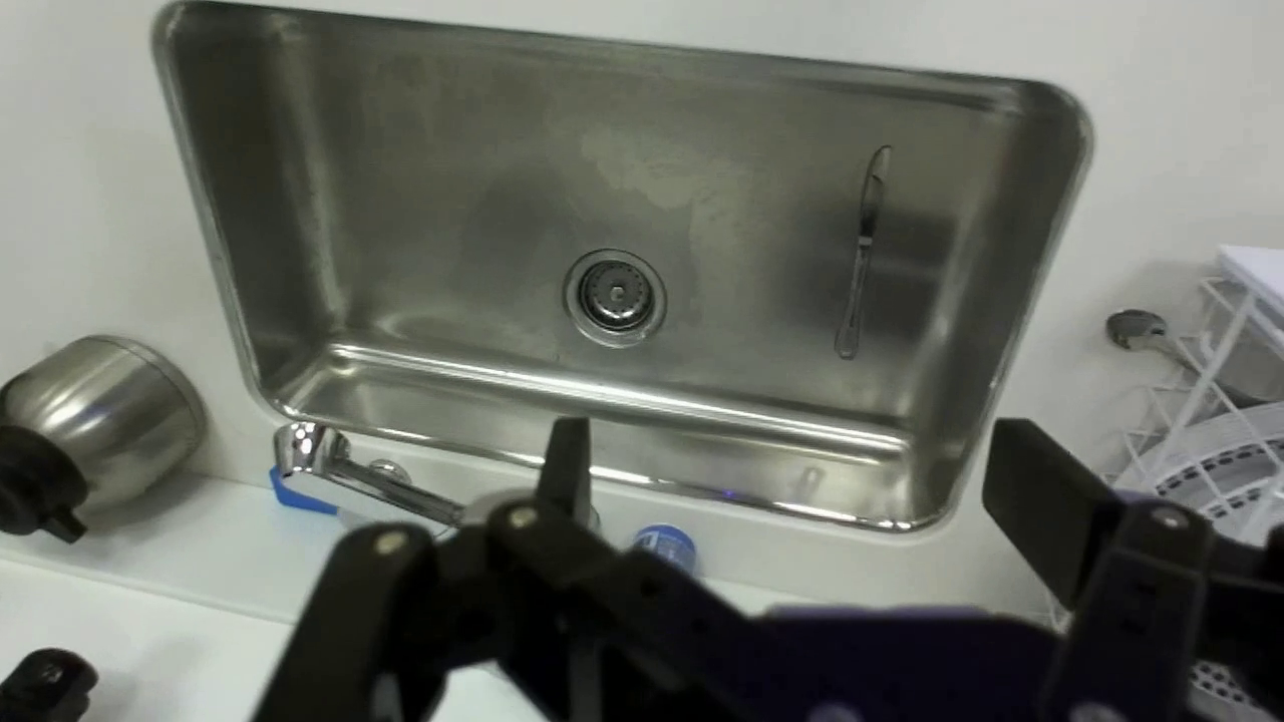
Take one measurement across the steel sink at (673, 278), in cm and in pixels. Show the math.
Actual size: about 73.1 cm
Opposite edges: (204, 232), (1030, 313)
Size in the image = sqrt((1030 - 204)^2 + (313 - 232)^2) = 830 px
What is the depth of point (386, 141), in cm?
74.3
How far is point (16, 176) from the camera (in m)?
0.695
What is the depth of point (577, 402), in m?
0.834
